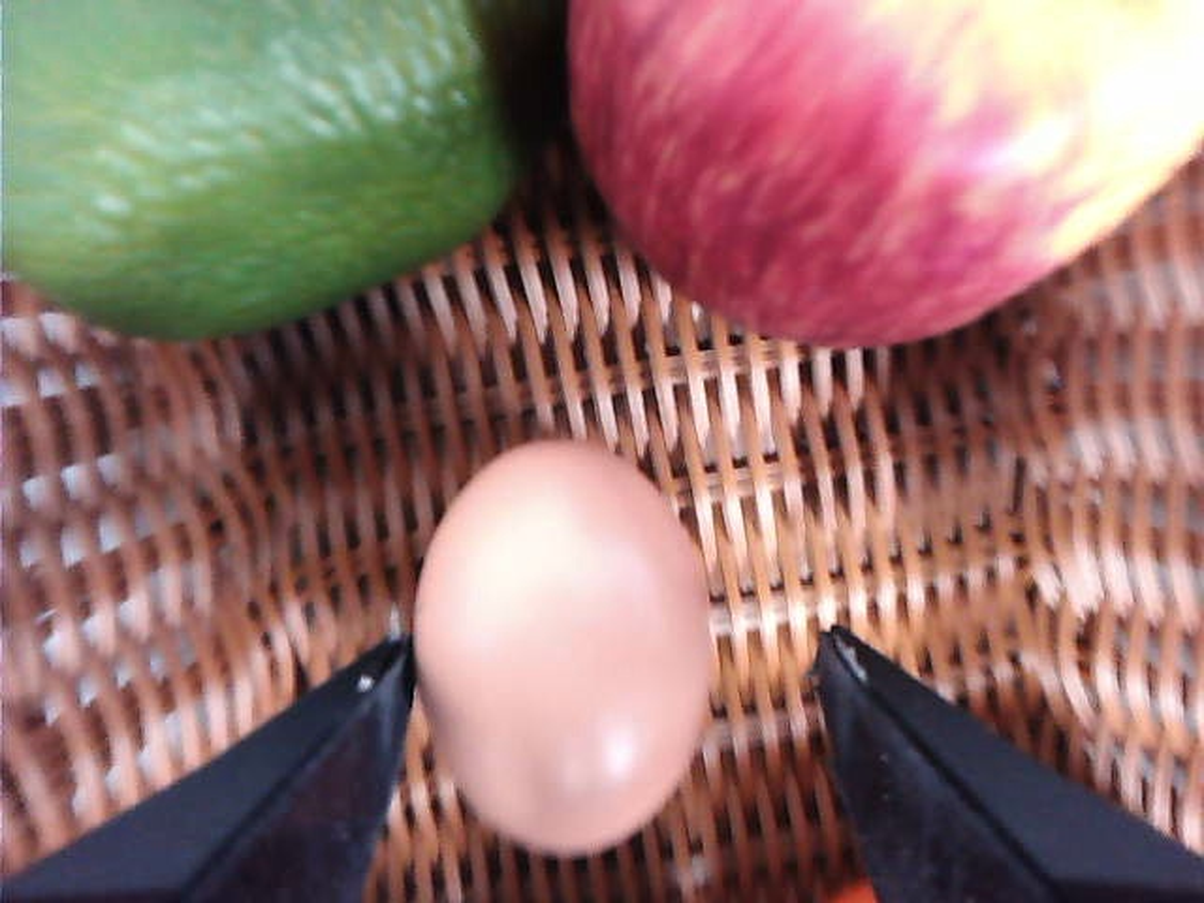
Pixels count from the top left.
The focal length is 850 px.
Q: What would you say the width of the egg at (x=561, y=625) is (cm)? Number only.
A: 4.1
